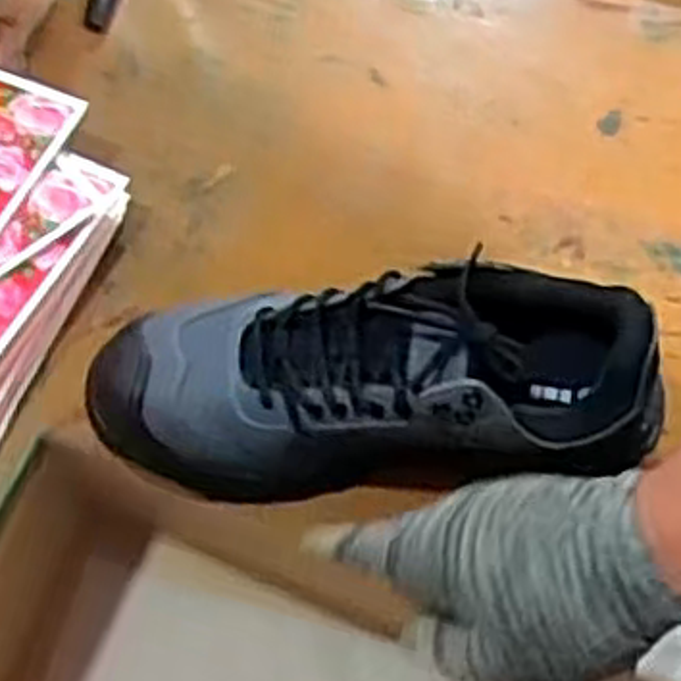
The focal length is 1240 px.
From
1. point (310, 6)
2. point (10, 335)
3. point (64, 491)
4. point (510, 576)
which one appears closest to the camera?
point (510, 576)

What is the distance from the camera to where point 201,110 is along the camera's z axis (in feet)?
2.706

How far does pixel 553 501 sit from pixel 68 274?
357 mm

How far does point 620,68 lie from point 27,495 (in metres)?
0.482

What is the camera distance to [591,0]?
85.7 centimetres

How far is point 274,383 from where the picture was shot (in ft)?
2.074

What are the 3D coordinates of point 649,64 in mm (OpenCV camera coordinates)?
(207, -185, 831)

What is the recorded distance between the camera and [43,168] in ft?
2.408

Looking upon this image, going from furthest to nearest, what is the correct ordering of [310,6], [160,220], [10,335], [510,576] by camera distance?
[310,6]
[160,220]
[10,335]
[510,576]

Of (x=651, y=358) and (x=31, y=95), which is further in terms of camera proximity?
(x=31, y=95)

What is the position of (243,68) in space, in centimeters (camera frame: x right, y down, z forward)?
(-6.6, -18.6, 84.2)

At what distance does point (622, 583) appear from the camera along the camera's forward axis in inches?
17.51

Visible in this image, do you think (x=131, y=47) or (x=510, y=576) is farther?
(x=131, y=47)

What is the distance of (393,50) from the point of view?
84.7cm

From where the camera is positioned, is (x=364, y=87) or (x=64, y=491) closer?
(x=64, y=491)

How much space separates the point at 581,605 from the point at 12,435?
0.366m

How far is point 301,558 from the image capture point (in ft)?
2.083

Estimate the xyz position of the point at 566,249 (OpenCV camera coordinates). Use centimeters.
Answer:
(13.9, -5.6, 76.6)

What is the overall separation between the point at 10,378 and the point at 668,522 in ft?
1.299

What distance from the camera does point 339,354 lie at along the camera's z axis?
0.636 metres

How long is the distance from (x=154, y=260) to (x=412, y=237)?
0.161 meters

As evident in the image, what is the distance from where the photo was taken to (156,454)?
2.147 feet

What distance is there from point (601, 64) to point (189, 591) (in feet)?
1.476
